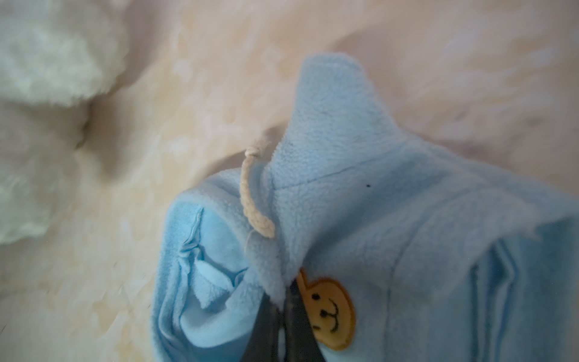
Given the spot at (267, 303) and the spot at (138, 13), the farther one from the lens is the spot at (138, 13).
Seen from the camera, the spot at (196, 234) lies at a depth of thirteen centimetres.
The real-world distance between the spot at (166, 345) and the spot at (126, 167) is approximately fourteen centimetres.
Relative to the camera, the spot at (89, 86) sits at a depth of fourteen centimetres.
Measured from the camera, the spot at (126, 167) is eighteen centimetres away.
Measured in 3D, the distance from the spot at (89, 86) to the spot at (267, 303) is eighteen centimetres.
